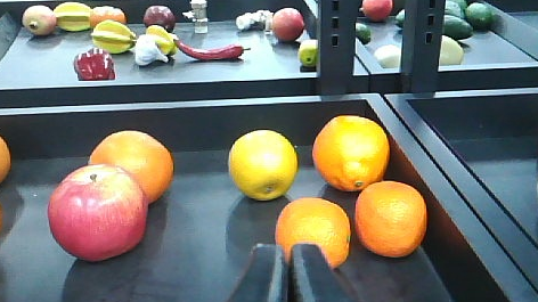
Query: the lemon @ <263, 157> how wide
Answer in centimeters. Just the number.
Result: 8.0
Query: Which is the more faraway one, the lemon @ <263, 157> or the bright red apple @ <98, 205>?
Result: lemon
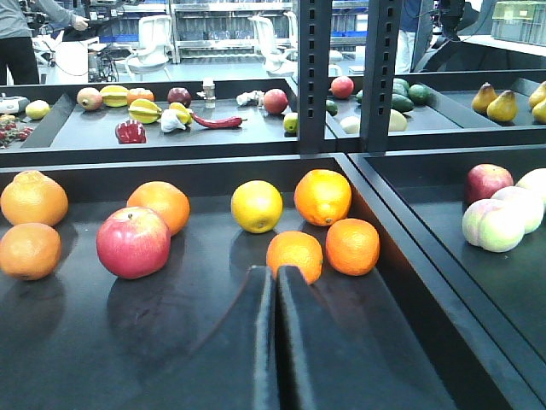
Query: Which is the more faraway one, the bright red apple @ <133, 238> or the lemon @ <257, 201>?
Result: lemon
